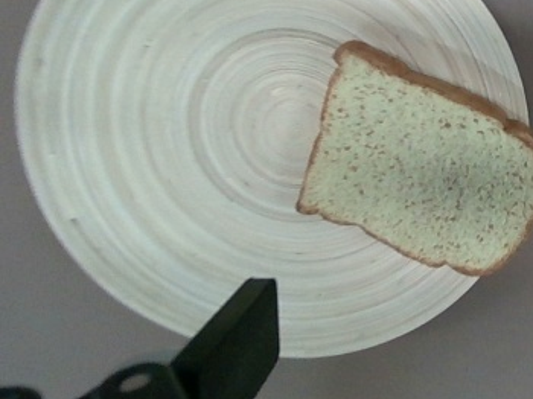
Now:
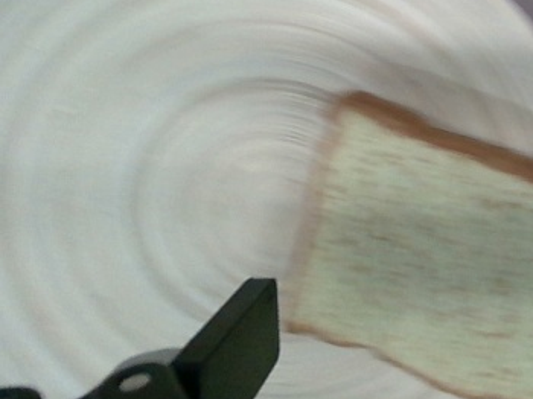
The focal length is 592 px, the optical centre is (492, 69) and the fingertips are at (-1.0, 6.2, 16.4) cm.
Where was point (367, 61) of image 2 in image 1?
[364, 19]
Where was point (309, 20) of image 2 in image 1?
out of view
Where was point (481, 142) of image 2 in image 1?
[443, 81]
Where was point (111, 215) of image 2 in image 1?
[176, 122]
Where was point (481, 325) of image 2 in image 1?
[437, 211]
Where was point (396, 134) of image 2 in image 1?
[381, 72]
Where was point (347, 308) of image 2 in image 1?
[342, 196]
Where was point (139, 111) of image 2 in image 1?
[198, 48]
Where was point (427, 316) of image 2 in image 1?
[398, 203]
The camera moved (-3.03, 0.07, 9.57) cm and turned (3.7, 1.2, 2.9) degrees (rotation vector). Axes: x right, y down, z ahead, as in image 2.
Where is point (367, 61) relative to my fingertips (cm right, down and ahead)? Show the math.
Match in image 1: (364, 19)
Lens distortion: small
Corrected for the turn = (364, 19) rotated by (-3.7, -1.2, -2.9) degrees = (350, 64)
Shift in x = 350 − 367 = -17 px
Pixels from centre = 350 − 492 = -142 px
Depth = (focal length × move right − pixels from centre × move ahead) ÷ shift = (592 × (-3.03) − (-142) × 9.57) ÷ (-17) = (-1793.76 − (-1358.94)) ÷ (-17) = -434.82 ÷ (-17) = 25.6 cm
Right of the camera = (x − centre x) × depth ÷ focal length = (367 − 492) × 25.6 ÷ 592 = -5.4 cm
Down from the camera = (y − centre y) × depth ÷ focal length = (61 − 69) × 25.6 ÷ 592 = -0.3 cm
From the fingertips = (right, down, depth) − fingertips = (-5.4, -0.3, 25.6) − (-1.0, 6.2, 16.4) = (-4.4, -6.5, 9.2) cm
Would closing now pinch that exact spot? no
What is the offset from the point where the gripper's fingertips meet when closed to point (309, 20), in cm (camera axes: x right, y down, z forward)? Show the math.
Match in image 1: out of view, so can't triangulate
Depth by eye ≈ 24.7 cm
Right of the camera = (x − centre x) × depth ÷ focal length = (309 − 492) × 24.7 ÷ 592 = -7.6 cm
Down from the camera = (y − centre y) × depth ÷ focal length = (20 − 69) × 24.7 ÷ 592 = -2.0 cm
From the fingertips = (right, down, depth) − fingertips = (-7.6, -2.0, 24.7) − (-1.0, 6.2, 16.4) = (-6.6, -8.2, 8.3) cm
Would closing now pinch that exact spot? no
